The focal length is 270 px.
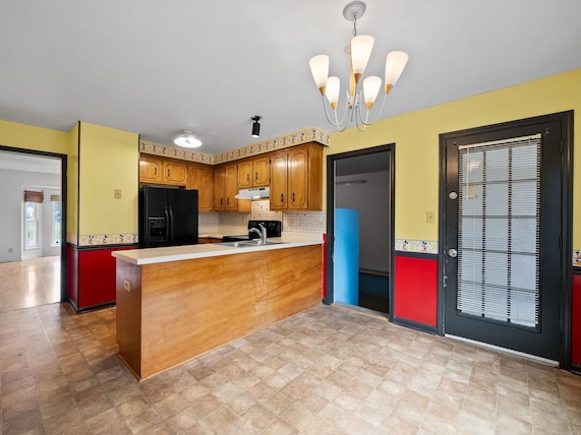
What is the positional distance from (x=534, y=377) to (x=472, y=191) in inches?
64.2

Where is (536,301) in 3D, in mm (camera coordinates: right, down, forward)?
(2169, 743, 2449)

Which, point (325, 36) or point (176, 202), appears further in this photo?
point (176, 202)

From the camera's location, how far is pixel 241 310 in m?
2.70

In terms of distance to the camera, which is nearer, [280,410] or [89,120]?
[280,410]

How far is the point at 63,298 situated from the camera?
3676 millimetres

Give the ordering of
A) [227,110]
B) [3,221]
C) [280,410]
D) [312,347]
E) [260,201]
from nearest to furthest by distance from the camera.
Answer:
1. [280,410]
2. [312,347]
3. [227,110]
4. [260,201]
5. [3,221]

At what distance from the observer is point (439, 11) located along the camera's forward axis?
161 cm

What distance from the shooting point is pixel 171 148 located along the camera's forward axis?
450cm

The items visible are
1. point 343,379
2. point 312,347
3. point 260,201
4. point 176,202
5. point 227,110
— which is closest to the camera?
point 343,379

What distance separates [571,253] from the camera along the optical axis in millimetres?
2297

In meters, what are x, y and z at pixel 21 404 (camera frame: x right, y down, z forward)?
(-1.77, 1.23, 1.68)

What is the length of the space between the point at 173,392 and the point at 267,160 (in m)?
3.29

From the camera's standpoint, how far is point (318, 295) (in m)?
3.85

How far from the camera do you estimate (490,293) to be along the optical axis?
105 inches

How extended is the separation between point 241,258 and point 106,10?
2.08 m

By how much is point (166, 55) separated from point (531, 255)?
3.51 m

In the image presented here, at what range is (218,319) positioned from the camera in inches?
97.4

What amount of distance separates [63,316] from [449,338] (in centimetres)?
441

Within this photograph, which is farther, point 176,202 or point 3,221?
point 3,221

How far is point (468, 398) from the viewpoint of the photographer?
1.89m

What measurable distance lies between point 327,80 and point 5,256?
924 cm

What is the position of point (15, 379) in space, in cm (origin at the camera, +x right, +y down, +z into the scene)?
(-208, 122, 192)
